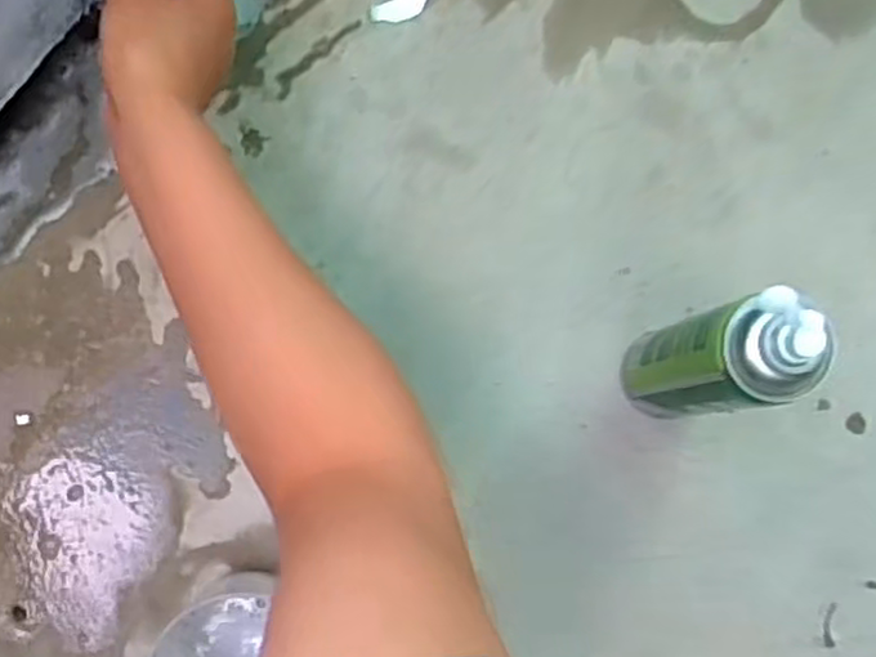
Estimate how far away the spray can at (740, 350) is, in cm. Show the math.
Endpoints: (626, 397), (831, 326)
Physical size: about 13.9 cm
Size in the image = sqrt((831 - 626)^2 + (397 - 326)^2) = 217 px
Focal length: about 870 px
Distance from the camera = focal length * physical size / size in the image = 870 * 13.9 / 217 = 55.7 cm
